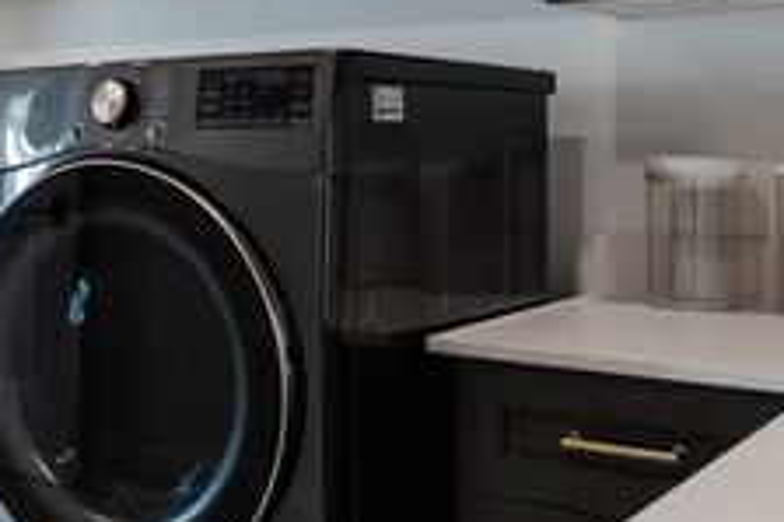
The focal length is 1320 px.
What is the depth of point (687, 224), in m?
2.07
